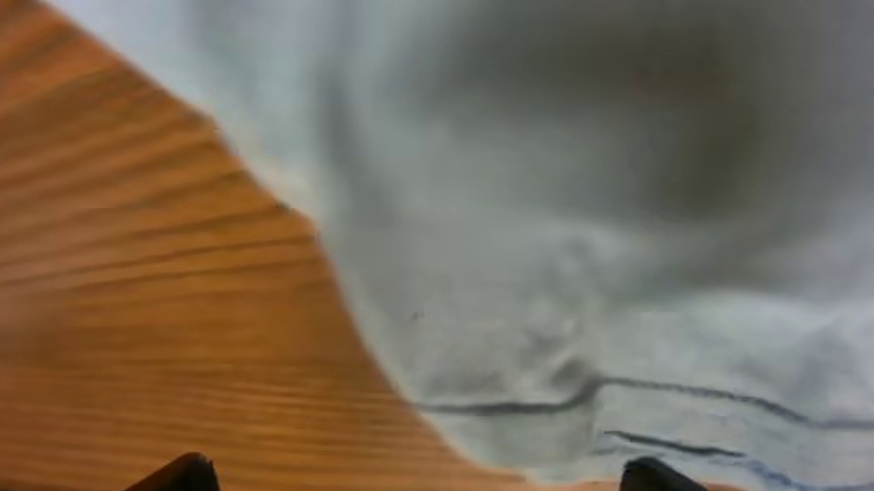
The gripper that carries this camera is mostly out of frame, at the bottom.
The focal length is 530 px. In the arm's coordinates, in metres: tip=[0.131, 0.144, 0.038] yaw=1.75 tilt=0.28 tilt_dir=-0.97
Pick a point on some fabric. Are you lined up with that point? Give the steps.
Fabric: at (614, 186)
Going straight down, the gripper lands at: (467, 327)
Gap right in the picture ≈ 0.029 m
Gap up in the picture ≈ 0.041 m
Picture right, in the arm's axes = (cos(yaw), sin(yaw)) = (cos(1.75), sin(1.75)) = (-0.178, 0.984)
Picture up, in the arm's axes = (-sin(yaw), cos(yaw)) = (-0.984, -0.178)
Move = gap right * picture right + gap up * picture up = 0.029 * (-0.178, 0.984) + 0.041 * (-0.984, -0.178) = (-0.046, 0.021) m
New position = tip + move = (0.131, 0.144) + (-0.046, 0.021) = (0.085, 0.165) m
Length of the move = sqrt((-0.046)^2 + 0.021^2) = 0.051 m
Lined up (within 0.02 m)? 0.051 >= 0.02, so no
